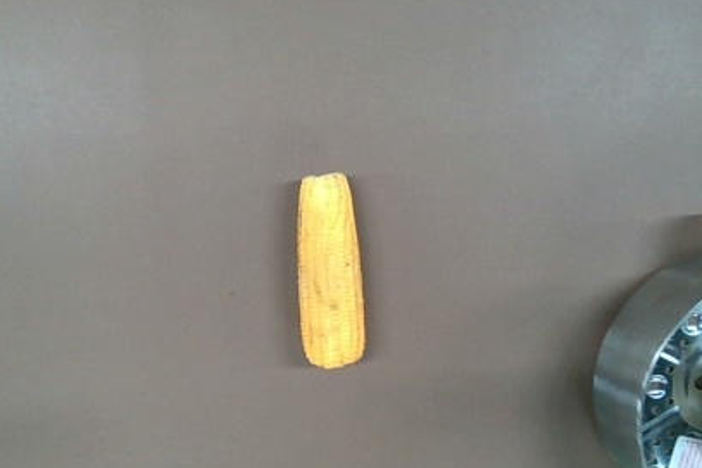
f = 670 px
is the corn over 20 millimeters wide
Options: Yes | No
Yes
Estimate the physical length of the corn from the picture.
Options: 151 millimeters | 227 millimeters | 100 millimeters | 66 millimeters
151 millimeters
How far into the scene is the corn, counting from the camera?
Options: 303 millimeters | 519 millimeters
519 millimeters
